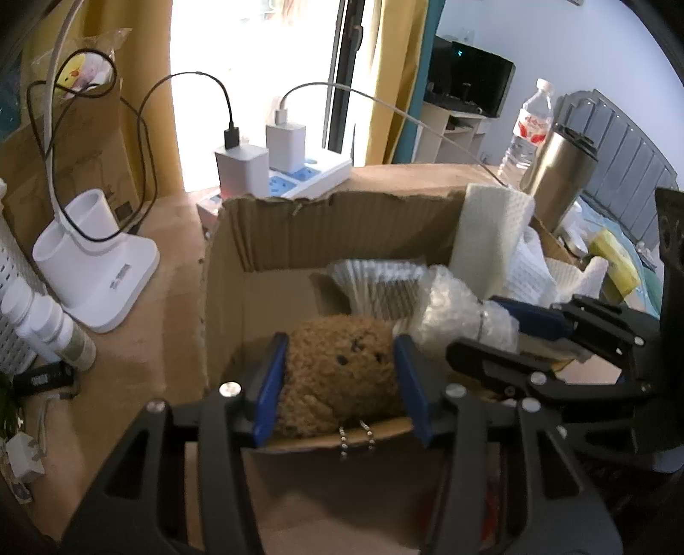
Q: So how far away from us is the point at (319,125) in this picture? (in centimetres)
A: 111.7 cm
Q: Which is the closer of the two, the point at (351,102) or the point at (361,223)?
A: The point at (361,223)
Q: How far off is the cardboard box near (342,226) from whoever took this picture? (in centimetres)
A: 17.8 cm
Q: Can you see the plush toy? Return a boolean.
A: True
